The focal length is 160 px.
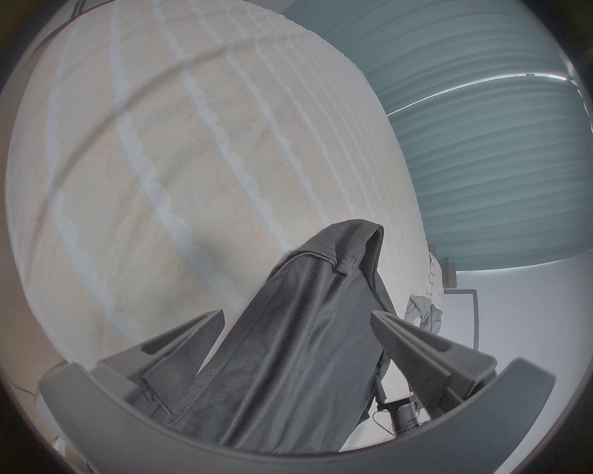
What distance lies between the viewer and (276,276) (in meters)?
0.150

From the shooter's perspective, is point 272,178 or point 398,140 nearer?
point 272,178

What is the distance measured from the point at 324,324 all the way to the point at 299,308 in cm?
5.2

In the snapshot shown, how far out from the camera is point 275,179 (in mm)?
169

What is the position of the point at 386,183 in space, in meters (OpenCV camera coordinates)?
(0.280, -0.166, 0.440)

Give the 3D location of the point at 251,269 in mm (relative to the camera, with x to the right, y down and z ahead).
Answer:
(-40, 30, 141)

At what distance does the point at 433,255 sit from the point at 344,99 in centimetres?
173.5

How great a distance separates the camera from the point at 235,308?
4.97 inches

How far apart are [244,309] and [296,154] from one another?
189 mm

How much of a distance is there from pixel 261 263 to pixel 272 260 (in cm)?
1.2

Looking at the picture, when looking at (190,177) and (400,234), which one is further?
(400,234)

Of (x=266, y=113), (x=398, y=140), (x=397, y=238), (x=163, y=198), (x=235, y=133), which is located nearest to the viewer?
(x=163, y=198)

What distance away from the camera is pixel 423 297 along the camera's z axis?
1.671ft

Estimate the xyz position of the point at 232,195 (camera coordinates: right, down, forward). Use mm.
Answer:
(-57, -37, 136)

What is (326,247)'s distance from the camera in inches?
7.68

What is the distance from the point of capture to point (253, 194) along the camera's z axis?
150mm

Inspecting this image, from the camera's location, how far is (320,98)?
25.8 cm

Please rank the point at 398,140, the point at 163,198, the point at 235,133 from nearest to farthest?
the point at 163,198 < the point at 235,133 < the point at 398,140

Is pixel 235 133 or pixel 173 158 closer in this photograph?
pixel 173 158

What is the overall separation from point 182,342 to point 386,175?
1.900 feet

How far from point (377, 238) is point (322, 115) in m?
0.240

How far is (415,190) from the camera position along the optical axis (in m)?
1.213

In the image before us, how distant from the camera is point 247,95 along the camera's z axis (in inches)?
5.94
